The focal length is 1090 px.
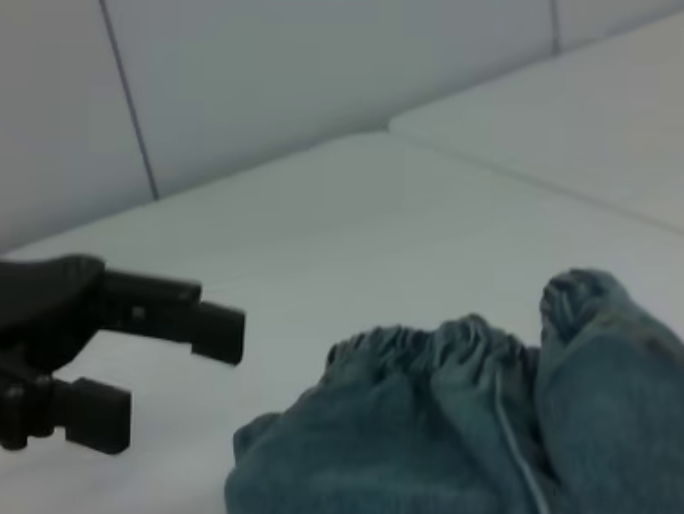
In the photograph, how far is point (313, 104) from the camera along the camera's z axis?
2.967ft

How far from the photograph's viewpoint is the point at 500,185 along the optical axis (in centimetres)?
75.1

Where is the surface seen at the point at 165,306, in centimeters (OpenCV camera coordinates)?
(-6.9, 2.0, 42.4)

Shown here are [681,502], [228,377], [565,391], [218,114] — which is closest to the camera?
[681,502]

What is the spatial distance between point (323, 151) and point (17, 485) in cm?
43.4

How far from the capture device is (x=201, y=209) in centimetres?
81.7

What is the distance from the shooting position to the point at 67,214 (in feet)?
2.756

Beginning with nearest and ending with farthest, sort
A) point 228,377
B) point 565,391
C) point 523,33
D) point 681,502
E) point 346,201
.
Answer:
point 681,502 < point 565,391 < point 228,377 < point 346,201 < point 523,33

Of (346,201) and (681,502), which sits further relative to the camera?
(346,201)

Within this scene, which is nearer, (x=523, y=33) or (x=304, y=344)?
(x=304, y=344)

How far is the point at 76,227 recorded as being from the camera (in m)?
0.845

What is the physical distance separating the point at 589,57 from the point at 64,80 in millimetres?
456

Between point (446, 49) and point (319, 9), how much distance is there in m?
0.127

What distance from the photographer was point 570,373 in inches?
15.71

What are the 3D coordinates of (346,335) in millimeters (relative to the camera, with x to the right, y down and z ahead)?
(2, 43, 597)

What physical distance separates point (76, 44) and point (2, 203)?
0.435 ft

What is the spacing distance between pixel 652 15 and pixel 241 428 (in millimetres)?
692

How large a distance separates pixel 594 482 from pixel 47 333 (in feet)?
0.643

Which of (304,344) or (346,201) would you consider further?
(346,201)

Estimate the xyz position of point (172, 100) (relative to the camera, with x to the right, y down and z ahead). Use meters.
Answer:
(-0.132, -0.123, 0.849)

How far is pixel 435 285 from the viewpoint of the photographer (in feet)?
2.077

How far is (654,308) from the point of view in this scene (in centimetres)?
56.6

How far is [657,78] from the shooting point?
885 millimetres
